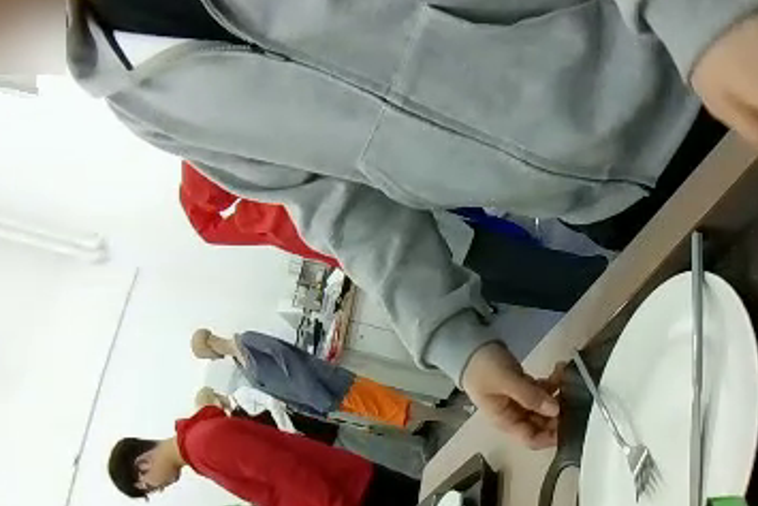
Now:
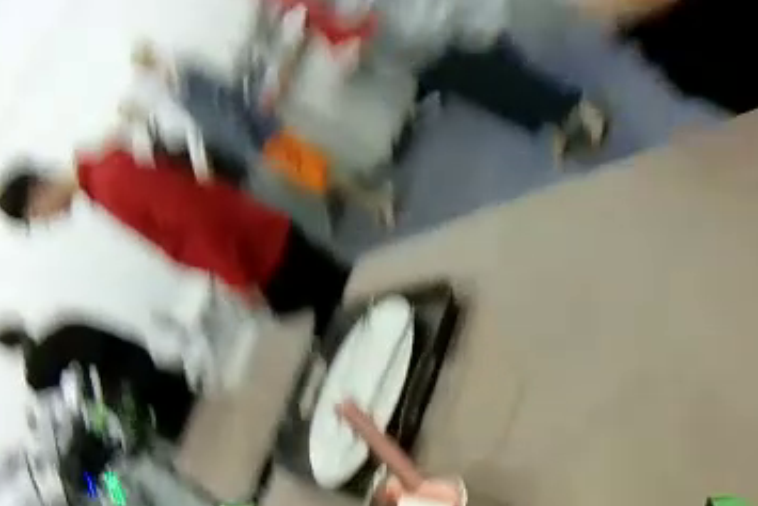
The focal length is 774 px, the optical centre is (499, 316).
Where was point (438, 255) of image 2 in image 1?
[473, 439]
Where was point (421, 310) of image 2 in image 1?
[468, 492]
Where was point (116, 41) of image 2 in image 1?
[178, 339]
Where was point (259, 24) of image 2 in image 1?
[306, 291]
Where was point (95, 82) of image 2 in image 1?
[168, 381]
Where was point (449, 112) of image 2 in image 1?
[503, 320]
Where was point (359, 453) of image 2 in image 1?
out of view
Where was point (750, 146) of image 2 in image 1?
[663, 250]
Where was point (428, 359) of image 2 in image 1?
out of view
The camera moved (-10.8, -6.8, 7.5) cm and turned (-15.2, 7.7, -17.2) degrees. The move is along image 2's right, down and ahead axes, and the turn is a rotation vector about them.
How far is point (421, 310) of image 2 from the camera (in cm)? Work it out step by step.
Same point in image 1: (468, 492)
Lens distortion: small
Without the rotation = (468, 492) rotated by (15.2, -7.7, 17.2) degrees = (345, 255)
Shift in x = 345 - 421 = -76 px
Pixels from centre = 345 - 499 = -154 px
Depth = (focal length * move right - pixels from centre * move ahead) / shift = (774 * (-10.8) - (-154) * 7.5) / (-76) = (-8359.2 - (-1155)) / (-76) = -7204.2 / (-76) = 94.8 cm
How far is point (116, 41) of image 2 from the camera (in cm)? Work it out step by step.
Same point in image 1: (178, 339)
Lens distortion: too large to triangulate
Estimated depth ~ 445.9 cm
